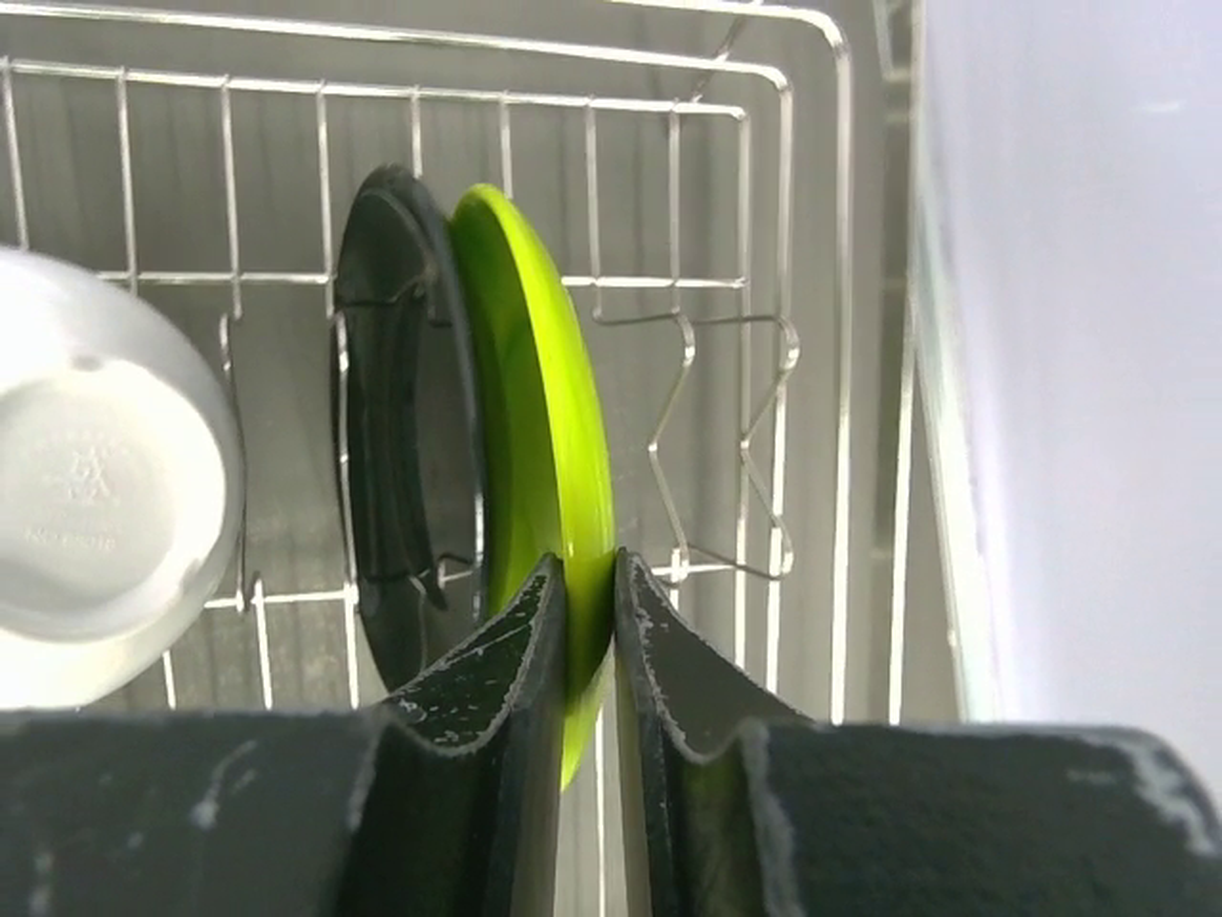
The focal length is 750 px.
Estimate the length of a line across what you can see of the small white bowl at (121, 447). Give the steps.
Physical size: about 8.8 cm
Opposite edges: (122, 291), (122, 684)
Size in the image = 684 - 291 = 393 px
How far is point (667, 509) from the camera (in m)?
0.31
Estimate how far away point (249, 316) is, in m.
0.27
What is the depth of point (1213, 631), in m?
0.28
